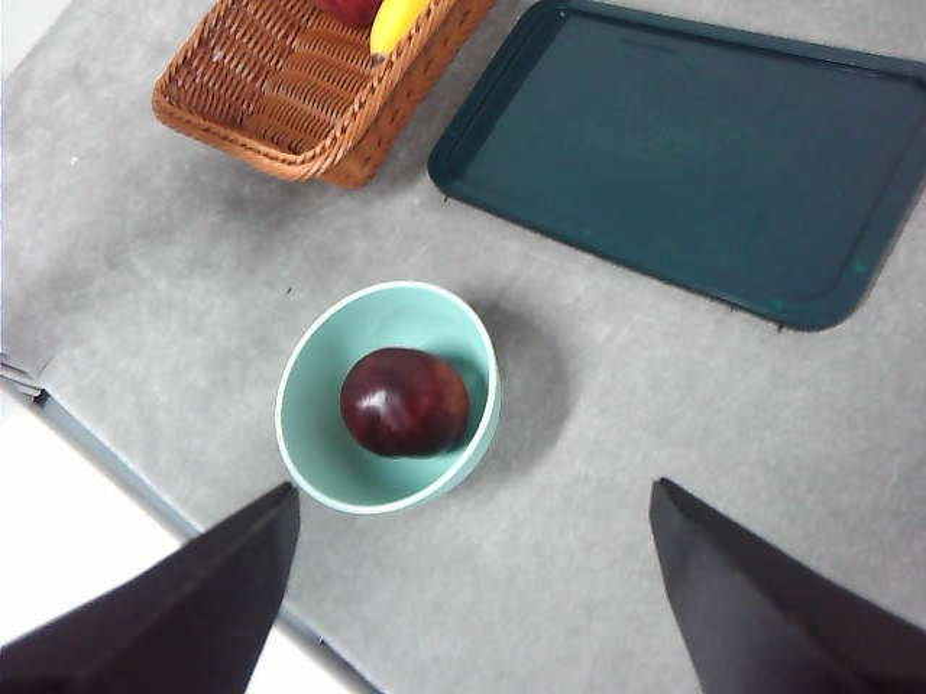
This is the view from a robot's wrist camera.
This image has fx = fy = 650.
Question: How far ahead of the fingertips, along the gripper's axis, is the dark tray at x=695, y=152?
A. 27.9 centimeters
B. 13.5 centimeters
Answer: A

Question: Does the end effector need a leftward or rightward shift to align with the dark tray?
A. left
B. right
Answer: B

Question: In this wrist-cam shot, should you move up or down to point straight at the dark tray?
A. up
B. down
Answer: A

